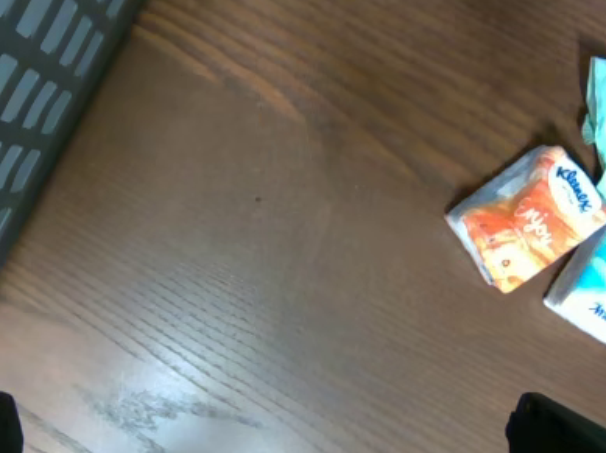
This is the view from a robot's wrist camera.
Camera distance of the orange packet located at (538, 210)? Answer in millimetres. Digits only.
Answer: 271
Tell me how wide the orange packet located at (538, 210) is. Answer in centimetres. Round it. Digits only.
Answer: 7
